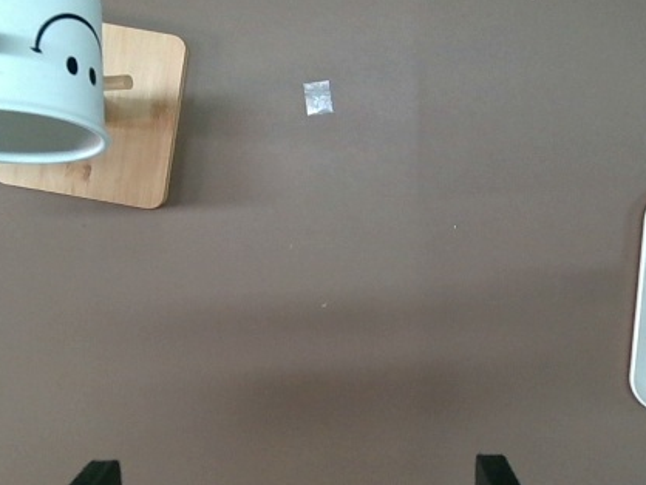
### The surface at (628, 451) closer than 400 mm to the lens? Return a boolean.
false

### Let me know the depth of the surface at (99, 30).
328 mm

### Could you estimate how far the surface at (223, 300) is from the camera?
577 mm

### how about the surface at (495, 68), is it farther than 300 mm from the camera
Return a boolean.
true

